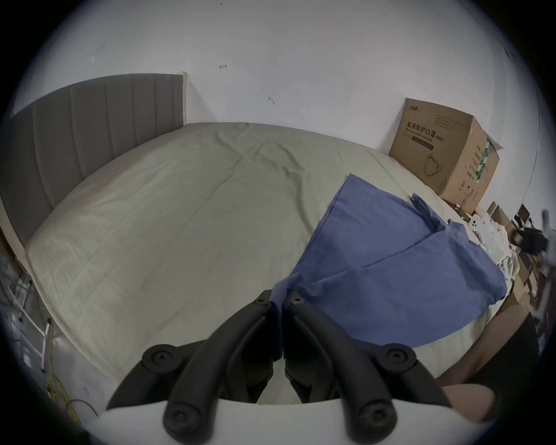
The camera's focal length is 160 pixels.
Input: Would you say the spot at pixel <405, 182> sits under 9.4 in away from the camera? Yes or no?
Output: no
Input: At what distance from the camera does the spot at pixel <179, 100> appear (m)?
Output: 0.702 m.
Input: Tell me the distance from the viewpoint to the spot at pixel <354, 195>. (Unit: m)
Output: Approximately 0.323 m.
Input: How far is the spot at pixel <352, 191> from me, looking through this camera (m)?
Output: The camera is 0.340 m from the spot at pixel <352, 191>.
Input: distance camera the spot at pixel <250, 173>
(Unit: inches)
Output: The camera is 13.2 in from the spot at pixel <250, 173>.
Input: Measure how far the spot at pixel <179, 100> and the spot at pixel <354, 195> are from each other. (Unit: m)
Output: Just about 1.097 m.
